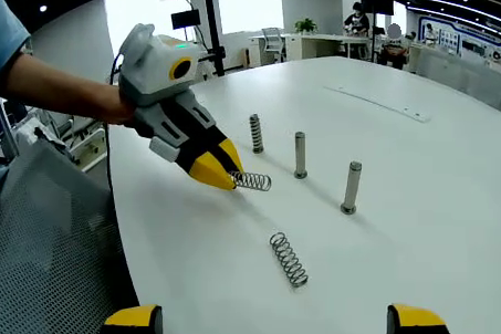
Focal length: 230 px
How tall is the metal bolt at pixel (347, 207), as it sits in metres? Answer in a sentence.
I'd say 0.057 m.
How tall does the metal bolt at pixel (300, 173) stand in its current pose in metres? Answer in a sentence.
It's 0.056 m tall.
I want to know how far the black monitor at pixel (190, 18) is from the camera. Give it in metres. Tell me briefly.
About 2.987 m.
